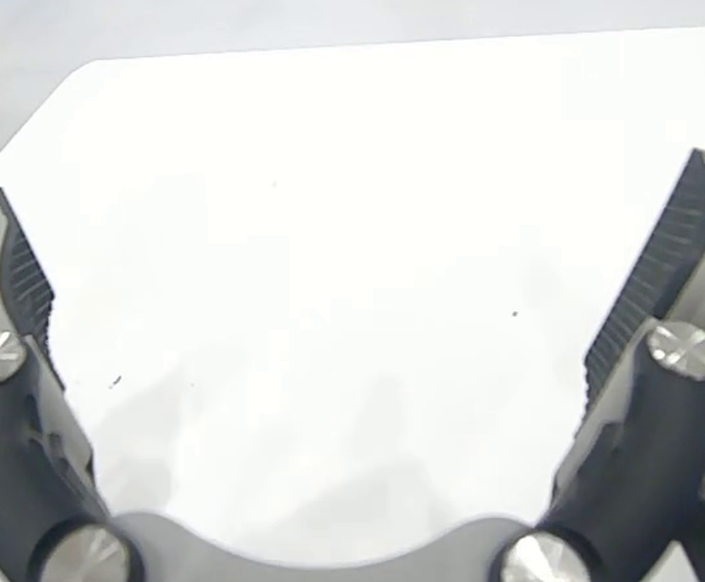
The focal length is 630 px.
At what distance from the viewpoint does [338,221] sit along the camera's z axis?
504 millimetres

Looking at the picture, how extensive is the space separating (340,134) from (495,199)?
170mm

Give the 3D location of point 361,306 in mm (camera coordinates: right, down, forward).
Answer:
(9, 8, 453)

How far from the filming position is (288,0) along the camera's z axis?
2093mm

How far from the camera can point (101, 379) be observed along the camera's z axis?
515 millimetres

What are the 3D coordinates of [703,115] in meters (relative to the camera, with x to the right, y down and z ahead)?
(0.238, -0.118, 0.422)

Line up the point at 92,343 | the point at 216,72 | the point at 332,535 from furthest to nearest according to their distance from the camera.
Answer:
the point at 216,72
the point at 92,343
the point at 332,535

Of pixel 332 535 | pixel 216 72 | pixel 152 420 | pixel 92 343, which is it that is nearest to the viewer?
pixel 332 535

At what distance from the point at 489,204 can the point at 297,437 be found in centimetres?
20.6

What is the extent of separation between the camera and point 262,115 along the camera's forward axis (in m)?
0.62

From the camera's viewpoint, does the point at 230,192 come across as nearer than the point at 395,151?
No

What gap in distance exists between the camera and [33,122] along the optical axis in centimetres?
83.1

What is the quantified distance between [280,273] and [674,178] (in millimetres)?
281

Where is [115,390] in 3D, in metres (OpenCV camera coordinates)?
(-0.182, 0.077, 0.502)

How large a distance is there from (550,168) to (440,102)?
0.12m

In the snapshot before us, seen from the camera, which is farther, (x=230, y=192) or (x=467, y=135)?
(x=230, y=192)

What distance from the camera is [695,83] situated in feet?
1.44

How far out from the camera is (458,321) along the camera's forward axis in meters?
0.42

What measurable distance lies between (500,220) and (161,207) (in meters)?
0.33

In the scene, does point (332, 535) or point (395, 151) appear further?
point (395, 151)

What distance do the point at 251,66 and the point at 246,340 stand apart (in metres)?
0.35

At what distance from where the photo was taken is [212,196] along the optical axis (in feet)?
1.91

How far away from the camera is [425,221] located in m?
0.47
